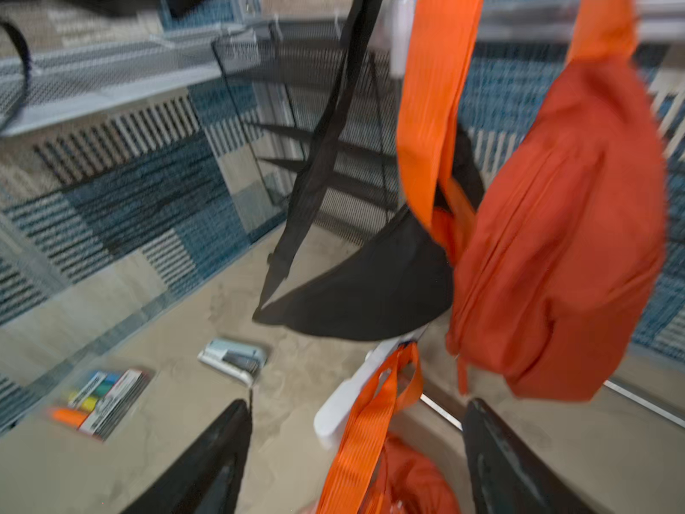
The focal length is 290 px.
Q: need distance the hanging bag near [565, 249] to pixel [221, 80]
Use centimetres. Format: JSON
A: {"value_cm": 66.7}
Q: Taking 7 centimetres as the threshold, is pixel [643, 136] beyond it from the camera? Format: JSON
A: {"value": true}
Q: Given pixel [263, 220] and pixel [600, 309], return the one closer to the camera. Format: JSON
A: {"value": "pixel [600, 309]"}
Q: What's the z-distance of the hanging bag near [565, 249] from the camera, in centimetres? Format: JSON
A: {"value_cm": 16.3}
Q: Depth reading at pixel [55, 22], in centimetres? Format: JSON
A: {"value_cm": 40.4}
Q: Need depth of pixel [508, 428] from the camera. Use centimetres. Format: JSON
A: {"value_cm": 7.7}
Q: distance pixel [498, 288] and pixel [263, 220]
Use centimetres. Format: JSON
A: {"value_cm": 70.6}
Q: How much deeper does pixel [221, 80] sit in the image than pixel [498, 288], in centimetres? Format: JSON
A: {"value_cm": 41.6}
